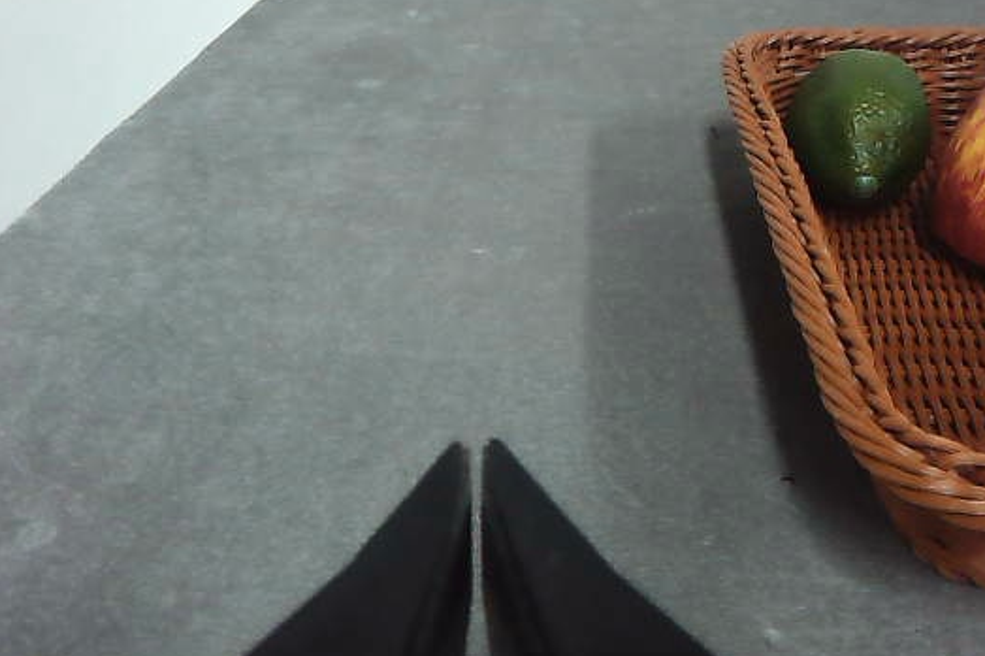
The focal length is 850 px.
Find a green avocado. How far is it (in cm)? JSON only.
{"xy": [859, 123], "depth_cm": 34.4}
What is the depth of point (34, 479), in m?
0.273
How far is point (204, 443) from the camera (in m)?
0.283
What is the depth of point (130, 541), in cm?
25.2
